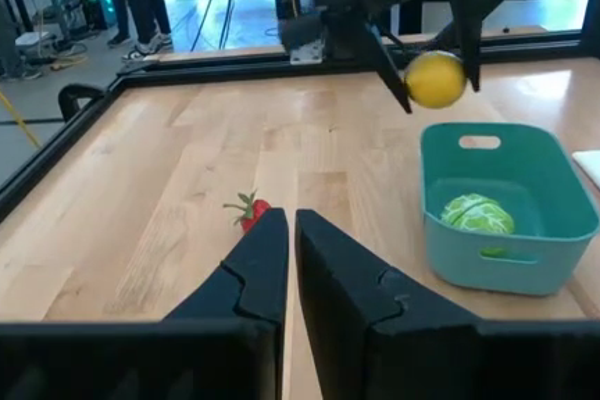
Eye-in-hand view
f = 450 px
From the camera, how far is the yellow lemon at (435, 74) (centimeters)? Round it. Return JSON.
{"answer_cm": 32}
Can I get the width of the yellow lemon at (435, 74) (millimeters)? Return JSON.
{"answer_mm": 41}
